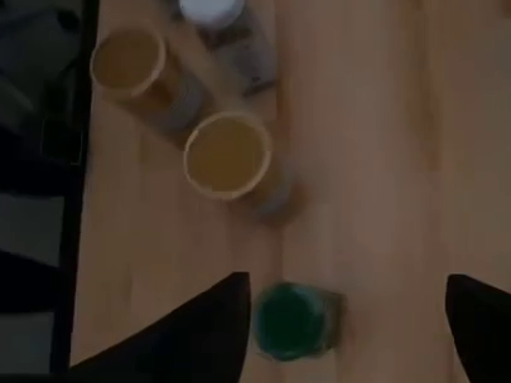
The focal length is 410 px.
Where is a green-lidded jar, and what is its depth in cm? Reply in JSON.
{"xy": [297, 310], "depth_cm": 23.1}
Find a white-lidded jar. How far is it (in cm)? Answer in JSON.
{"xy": [216, 10], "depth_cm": 27.9}
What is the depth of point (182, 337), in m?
0.07
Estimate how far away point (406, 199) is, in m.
0.34
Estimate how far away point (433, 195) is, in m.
0.34
